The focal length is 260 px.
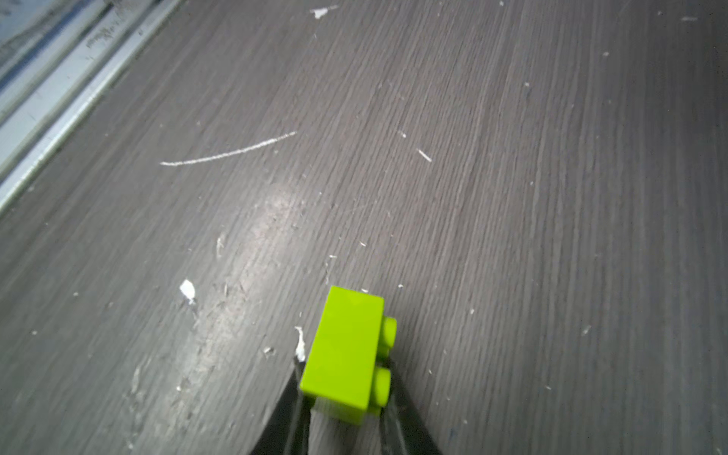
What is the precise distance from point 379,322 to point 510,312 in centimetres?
7.2

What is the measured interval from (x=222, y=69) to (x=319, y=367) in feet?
0.602

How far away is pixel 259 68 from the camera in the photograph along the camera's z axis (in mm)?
168

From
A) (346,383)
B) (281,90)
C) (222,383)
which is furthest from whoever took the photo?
(281,90)

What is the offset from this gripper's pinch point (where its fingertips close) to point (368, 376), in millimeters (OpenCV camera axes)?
(4, -12, -23)

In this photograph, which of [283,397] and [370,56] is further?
[370,56]

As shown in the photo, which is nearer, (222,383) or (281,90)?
(222,383)

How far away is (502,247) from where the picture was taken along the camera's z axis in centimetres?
12.4

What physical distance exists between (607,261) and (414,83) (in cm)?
13.4

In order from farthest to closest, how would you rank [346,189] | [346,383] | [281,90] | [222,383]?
[281,90] > [346,189] > [222,383] > [346,383]

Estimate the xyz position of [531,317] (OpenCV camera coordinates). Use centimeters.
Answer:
(8.1, 3.7, 11.4)

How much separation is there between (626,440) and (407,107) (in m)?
0.171

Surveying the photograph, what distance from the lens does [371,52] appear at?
0.169 meters

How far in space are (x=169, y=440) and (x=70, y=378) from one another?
55 millimetres

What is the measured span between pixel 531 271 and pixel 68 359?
21.7 centimetres

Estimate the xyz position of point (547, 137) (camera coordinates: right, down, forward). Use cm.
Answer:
(11.1, -4.8, 14.4)

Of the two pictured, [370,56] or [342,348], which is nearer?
[342,348]

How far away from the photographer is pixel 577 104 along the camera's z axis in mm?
150

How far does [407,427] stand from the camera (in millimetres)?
67

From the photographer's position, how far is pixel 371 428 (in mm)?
102

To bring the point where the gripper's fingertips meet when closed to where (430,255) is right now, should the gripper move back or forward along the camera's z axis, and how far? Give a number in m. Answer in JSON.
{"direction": "forward", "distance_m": 0.029}

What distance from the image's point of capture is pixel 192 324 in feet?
0.389

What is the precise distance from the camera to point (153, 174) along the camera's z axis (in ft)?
0.476

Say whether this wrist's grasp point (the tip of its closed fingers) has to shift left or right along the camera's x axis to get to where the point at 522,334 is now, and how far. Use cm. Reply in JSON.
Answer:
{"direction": "right", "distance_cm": 7.5}

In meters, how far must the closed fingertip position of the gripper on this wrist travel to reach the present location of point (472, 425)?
0.053

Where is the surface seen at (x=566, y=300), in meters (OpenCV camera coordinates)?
(0.098, 0.030, 0.116)

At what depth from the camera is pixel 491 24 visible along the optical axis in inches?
6.85
